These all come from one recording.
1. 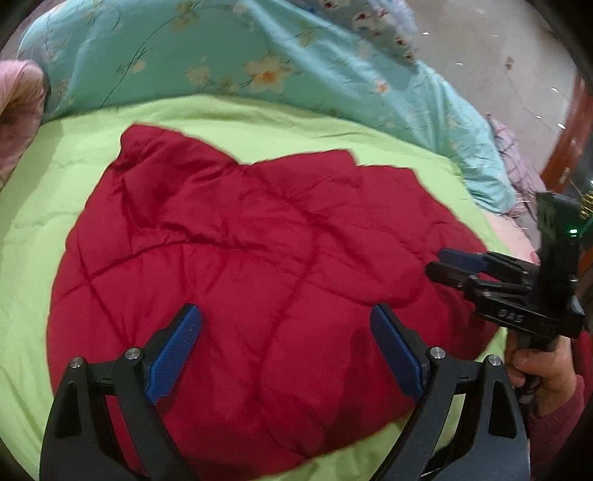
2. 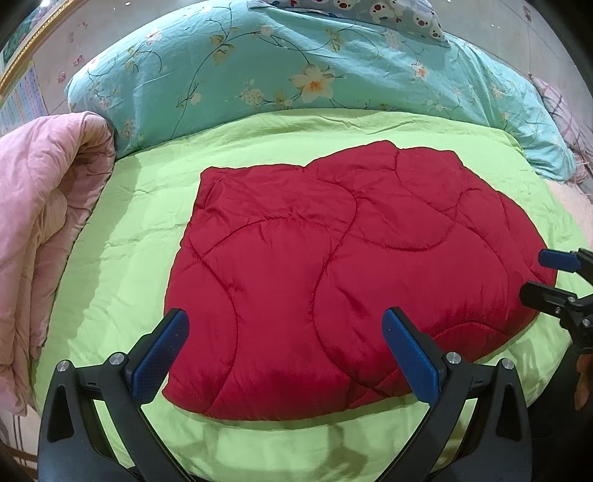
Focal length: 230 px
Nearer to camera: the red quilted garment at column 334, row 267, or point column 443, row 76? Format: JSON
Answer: {"estimate": "red quilted garment at column 334, row 267"}
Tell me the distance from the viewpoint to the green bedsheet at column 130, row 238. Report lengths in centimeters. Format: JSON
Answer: {"estimate_cm": 35.8}
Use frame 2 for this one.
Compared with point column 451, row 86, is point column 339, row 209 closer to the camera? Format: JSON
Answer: {"estimate": true}
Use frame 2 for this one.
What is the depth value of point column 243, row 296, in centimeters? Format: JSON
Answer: {"estimate_cm": 18.1}
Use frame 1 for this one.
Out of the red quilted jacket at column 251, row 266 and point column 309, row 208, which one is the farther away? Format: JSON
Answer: {"estimate": "point column 309, row 208"}
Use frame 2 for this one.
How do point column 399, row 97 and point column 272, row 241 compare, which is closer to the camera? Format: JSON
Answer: {"estimate": "point column 272, row 241"}
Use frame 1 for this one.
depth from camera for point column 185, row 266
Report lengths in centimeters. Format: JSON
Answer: {"estimate_cm": 13.6}
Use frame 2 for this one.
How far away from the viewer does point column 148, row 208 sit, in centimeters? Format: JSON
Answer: {"estimate_cm": 40.1}
